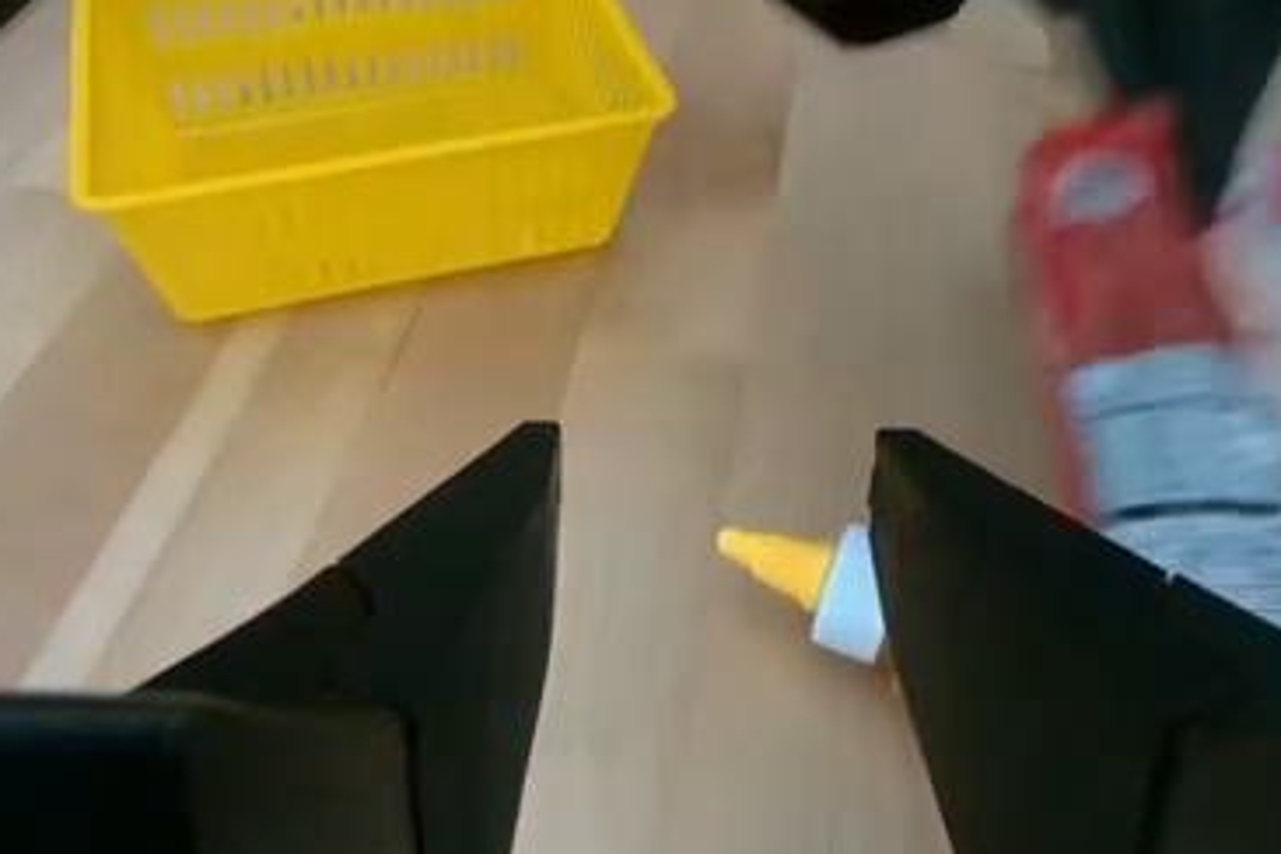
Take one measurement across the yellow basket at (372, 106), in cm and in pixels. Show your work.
Physical size ~ 15.2 cm
Opposite edges: (70, 155), (664, 80)
Apparent size = sqrt((664 - 70)**2 + (155 - 80)**2) = 599 px
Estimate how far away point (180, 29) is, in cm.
34.8
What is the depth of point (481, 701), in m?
0.072
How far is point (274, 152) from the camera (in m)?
0.370
